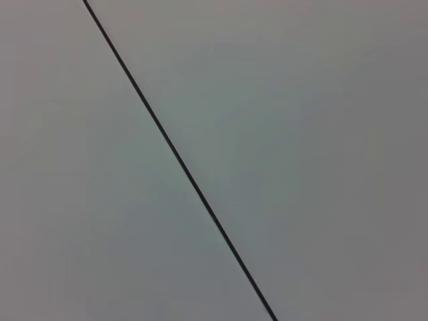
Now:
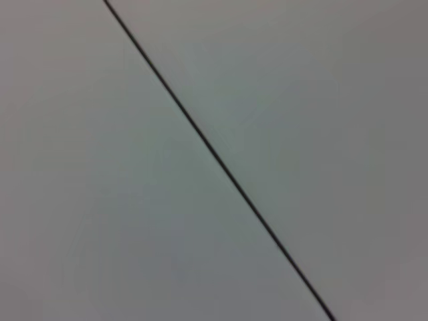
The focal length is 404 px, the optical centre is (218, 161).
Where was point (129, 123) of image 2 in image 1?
[128, 173]
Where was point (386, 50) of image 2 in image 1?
[387, 125]
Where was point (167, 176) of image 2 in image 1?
[161, 230]
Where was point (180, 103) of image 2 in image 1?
[180, 157]
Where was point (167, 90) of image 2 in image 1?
[169, 144]
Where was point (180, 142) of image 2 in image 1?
[177, 196]
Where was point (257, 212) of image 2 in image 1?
[247, 276]
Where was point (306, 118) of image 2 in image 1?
[304, 184]
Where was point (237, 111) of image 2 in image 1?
[235, 171]
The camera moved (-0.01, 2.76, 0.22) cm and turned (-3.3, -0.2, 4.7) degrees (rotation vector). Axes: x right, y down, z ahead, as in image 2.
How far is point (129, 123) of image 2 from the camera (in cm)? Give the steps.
Same point in image 1: (128, 173)
Lens distortion: small
With the camera's turn undone = (128, 173) rotated by (3.3, 0.2, -4.7) degrees = (130, 157)
Parallax in y = 157 - 123 = 34 px
Pixels from centre = 157 - 161 = -4 px
Depth = (focal length * move down - pixels from centre * move ahead) / parallax = (404 * 2.76 - (-4) * 0.22) / 34 = (1115.04 - (-0.88)) / 34 = 1115.92 / 34 = 32.8 cm
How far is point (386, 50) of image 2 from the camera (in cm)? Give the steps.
Same point in image 1: (387, 125)
Lens distortion: small
With the camera's turn undone = (387, 125) rotated by (3.3, 0.2, -4.7) degrees = (385, 87)
Parallax in y = 87 - 50 = 37 px
Pixels from centre = 87 - 161 = -74 px
Depth = (focal length * move down - pixels from centre * move ahead) / parallax = (404 * 2.76 - (-74) * 0.22) / 37 = (1115.04 - (-16.28)) / 37 = 1131.32 / 37 = 30.6 cm
